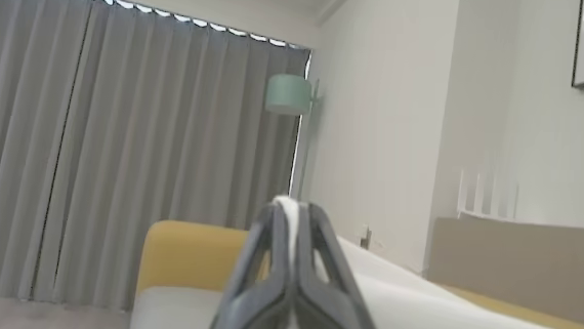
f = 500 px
[request] Is the separation between point (22, 300) and the camera under 2.1 metres? (yes/no)
[reply] No.
[request] Please determine how far apart point (508, 164) and point (341, 211) are. Give it in m.
[reply] 0.9 metres.
[request] Check whether the distance from the camera to point (399, 14) exceeds 1.6 metres. (yes/no)
[reply] Yes.
[request] How much distance separates the camera from point (109, 271), in m?
[reply] 3.2 metres.
[request] From this vantage point, how far off is point (205, 77), in m?
[reply] 3.5 metres.
[request] Distance of point (508, 164) from the lens, in m?
[reply] 1.8 metres.
